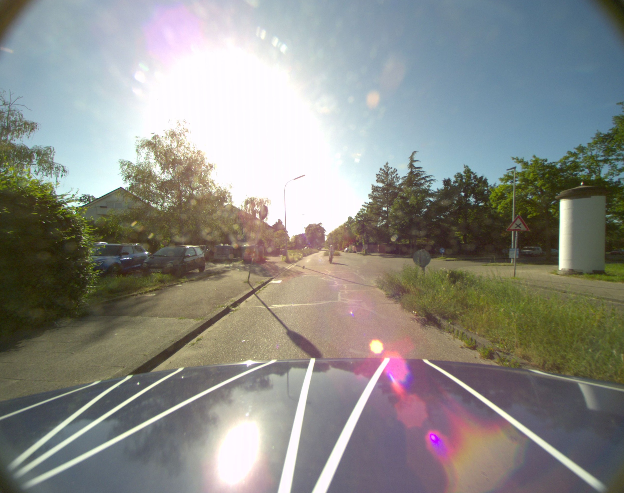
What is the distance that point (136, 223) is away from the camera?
64.3 ft

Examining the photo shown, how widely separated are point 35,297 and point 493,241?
50.8 metres

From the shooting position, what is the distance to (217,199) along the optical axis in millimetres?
21842

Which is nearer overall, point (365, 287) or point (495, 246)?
point (365, 287)

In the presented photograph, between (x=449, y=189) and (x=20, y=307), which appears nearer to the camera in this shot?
(x=20, y=307)

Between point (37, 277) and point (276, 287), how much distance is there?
6480 millimetres

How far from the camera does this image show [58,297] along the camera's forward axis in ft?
13.8

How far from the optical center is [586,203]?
986 cm

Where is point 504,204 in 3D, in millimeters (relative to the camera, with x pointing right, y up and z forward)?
(18729, 4323, 21405)

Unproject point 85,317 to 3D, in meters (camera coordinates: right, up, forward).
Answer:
(-4.74, -1.42, 4.56)

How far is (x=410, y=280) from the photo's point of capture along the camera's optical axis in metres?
6.38

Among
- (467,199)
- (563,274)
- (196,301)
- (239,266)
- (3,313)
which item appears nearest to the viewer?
(3,313)

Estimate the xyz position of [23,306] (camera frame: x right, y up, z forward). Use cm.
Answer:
(-495, -98, 375)

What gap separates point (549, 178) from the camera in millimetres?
18931

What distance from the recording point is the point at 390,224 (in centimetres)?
4170

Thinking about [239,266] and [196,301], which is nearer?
[196,301]

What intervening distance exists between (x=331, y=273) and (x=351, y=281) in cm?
346

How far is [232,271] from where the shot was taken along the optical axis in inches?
530

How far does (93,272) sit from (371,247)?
172 ft

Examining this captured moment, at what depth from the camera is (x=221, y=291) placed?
7.68 meters

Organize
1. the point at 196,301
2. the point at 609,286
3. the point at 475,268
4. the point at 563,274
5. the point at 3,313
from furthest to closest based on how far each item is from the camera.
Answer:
the point at 475,268, the point at 563,274, the point at 609,286, the point at 196,301, the point at 3,313

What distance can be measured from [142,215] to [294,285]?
19240 mm

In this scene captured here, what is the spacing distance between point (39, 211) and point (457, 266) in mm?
24122
